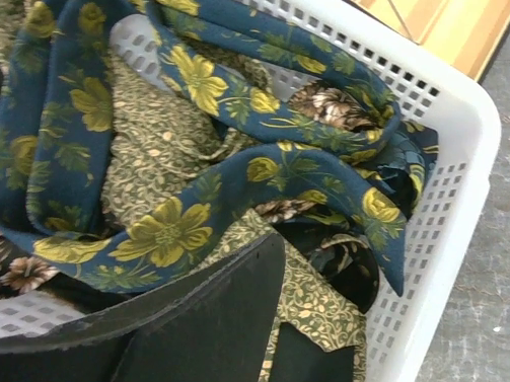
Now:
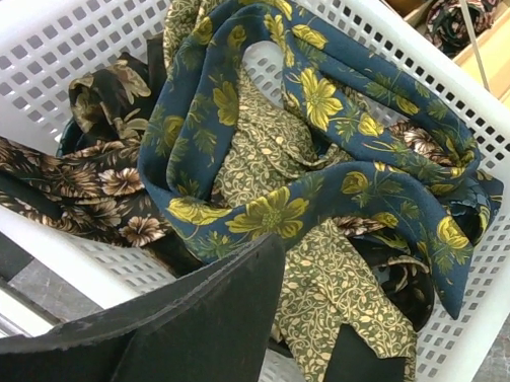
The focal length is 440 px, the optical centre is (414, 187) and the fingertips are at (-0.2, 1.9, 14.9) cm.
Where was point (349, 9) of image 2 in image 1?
out of view
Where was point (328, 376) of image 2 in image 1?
out of view
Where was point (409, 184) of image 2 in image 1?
[323, 160]
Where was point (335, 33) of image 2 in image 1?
out of view
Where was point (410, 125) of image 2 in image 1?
[318, 86]
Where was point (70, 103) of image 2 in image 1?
out of view
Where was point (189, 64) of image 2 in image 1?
[30, 66]
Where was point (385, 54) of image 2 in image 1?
[270, 8]
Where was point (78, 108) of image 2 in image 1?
out of view
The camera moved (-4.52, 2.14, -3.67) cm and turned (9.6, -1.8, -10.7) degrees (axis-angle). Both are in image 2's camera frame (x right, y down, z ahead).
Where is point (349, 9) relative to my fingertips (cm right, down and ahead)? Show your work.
Same point in image 1: out of view, so can't triangulate
Depth ≈ 34.5 cm
Right of the camera = (x - centre x) × depth / focal length = (349 - 414) × 34.5 / 440 = -5.1 cm
Down from the camera = (y - centre y) × depth / focal length = (9 - 187) × 34.5 / 440 = -14.0 cm
From the fingertips = (right, down, depth) - fingertips = (-5.1, -14.0, 34.5) - (-0.2, 1.9, 14.9) = (-4.9, -15.9, 19.6) cm
If I closed now, would that point be between the fingertips? no
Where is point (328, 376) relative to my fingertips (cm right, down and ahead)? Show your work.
Same point in image 1: out of view, so can't triangulate
Depth ≈ 27.0 cm
Right of the camera ≈ -5.4 cm
Down from the camera ≈ 11.7 cm
From the fingertips = (right, down, depth) - fingertips = (-5.4, 11.7, 27.0) - (-0.2, 1.9, 14.9) = (-5.2, 9.8, 12.1) cm
If I closed now, would that point be between the fingertips? no
